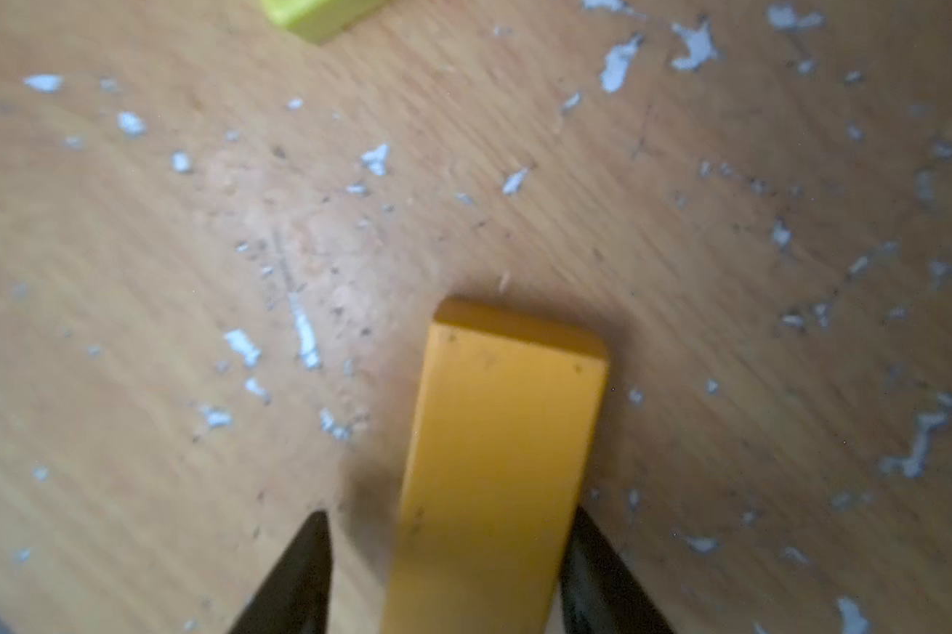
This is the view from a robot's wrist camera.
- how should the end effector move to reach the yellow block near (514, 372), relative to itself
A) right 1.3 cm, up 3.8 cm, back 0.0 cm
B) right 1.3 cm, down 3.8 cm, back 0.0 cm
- A
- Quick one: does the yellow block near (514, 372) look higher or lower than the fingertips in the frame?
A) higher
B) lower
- A
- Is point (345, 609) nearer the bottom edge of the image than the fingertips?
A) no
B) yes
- B
